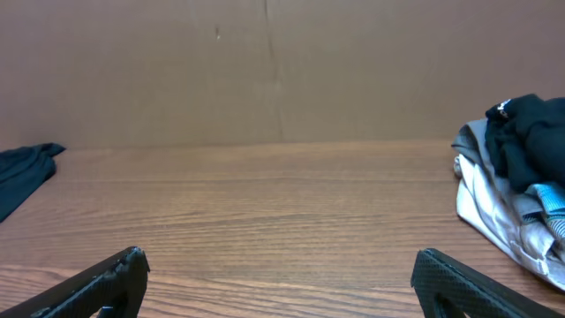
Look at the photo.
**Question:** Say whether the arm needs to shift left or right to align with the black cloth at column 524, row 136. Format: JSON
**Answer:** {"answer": "right"}

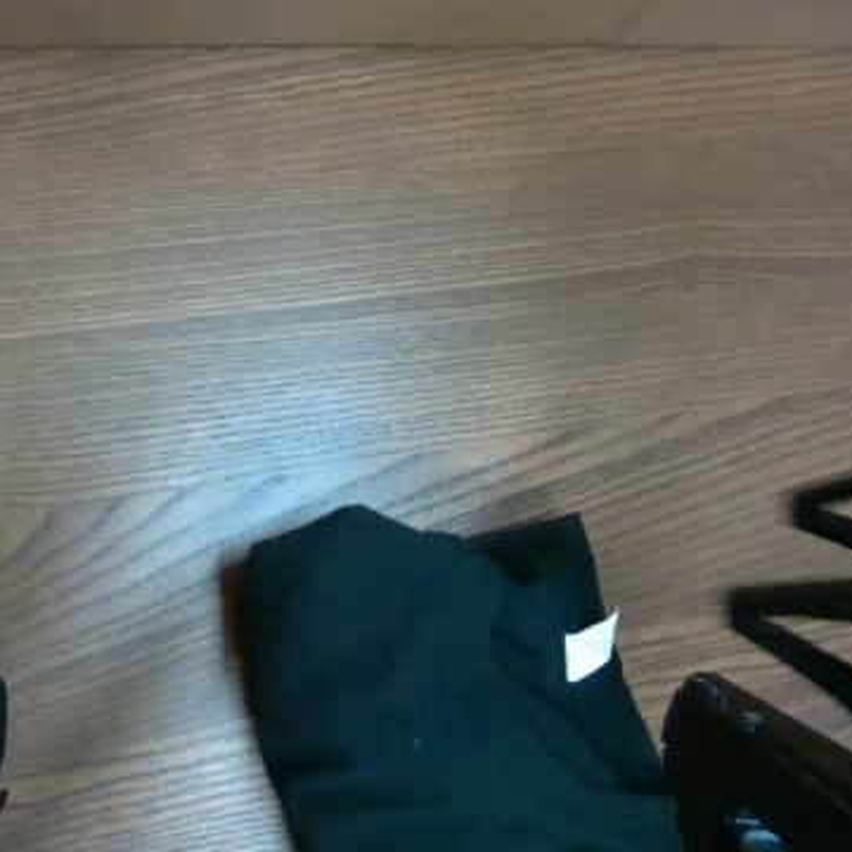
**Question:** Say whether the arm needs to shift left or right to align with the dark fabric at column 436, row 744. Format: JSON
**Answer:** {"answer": "right"}

